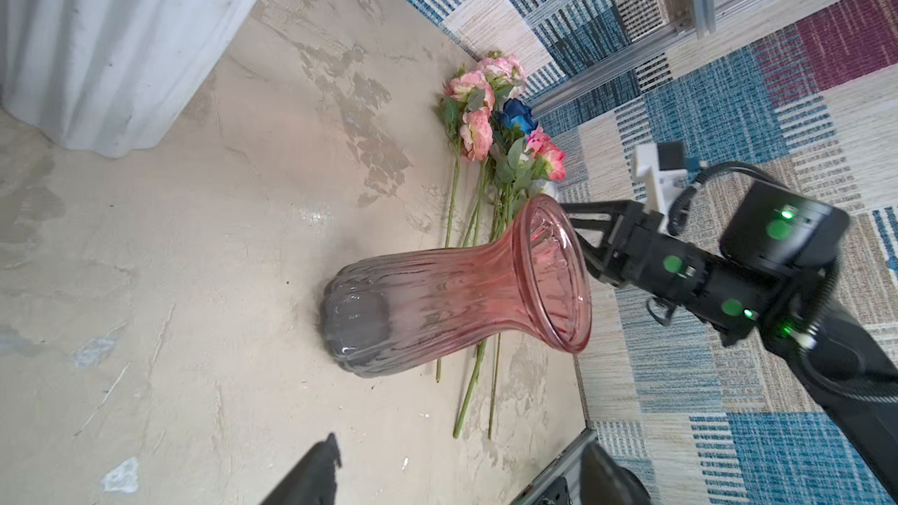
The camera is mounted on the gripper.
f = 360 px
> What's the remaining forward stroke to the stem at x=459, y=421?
25.0 cm
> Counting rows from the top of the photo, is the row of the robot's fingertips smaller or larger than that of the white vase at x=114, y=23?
larger
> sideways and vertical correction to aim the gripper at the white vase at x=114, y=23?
14.1 cm to the left, 10.2 cm up
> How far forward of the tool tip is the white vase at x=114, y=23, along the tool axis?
11.6 cm
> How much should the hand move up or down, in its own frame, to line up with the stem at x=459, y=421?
27.8 cm down
